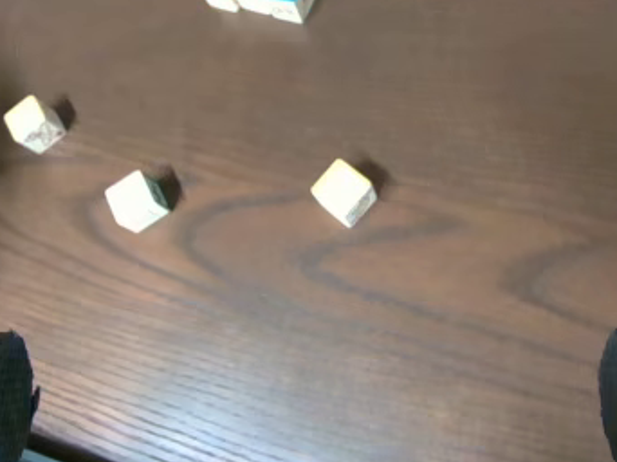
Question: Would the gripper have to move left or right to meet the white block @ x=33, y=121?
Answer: left

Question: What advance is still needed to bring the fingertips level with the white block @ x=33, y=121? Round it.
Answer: roughly 37cm

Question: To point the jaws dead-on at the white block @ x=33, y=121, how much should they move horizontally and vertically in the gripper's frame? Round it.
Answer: 22cm left, 9cm down

